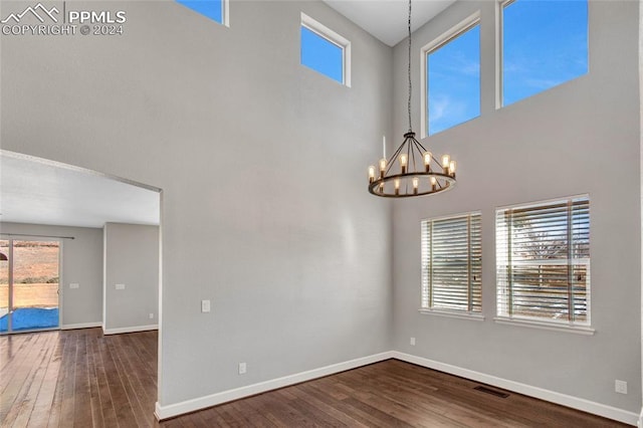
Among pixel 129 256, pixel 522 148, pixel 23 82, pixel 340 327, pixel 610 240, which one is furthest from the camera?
pixel 129 256

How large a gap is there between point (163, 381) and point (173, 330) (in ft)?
1.66

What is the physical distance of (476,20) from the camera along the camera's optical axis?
519 cm

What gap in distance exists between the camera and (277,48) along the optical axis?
4.81m

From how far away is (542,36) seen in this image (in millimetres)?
4434

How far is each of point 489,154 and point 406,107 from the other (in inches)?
70.9

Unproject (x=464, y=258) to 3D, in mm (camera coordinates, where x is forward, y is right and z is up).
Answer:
(5074, 2049, -640)

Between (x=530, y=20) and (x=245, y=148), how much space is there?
13.1ft

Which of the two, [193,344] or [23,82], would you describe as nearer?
[23,82]

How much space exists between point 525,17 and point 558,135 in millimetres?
1705

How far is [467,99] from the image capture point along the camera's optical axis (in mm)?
5301

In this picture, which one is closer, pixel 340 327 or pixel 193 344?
pixel 193 344

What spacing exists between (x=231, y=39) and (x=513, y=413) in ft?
17.4

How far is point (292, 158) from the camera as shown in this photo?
4.88m

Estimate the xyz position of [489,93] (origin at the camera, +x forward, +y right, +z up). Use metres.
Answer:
(4.86, 2.31, 1.65)

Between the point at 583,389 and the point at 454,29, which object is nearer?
the point at 583,389

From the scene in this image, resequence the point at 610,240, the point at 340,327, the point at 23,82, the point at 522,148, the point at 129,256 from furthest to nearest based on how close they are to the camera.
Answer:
1. the point at 129,256
2. the point at 340,327
3. the point at 522,148
4. the point at 610,240
5. the point at 23,82

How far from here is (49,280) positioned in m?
8.96

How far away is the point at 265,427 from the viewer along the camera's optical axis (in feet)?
11.3

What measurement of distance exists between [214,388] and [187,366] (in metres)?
0.44

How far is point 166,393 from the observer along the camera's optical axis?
3.62 m

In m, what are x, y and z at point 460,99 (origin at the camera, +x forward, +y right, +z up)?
(5.39, 2.12, 1.73)

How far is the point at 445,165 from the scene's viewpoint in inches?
123
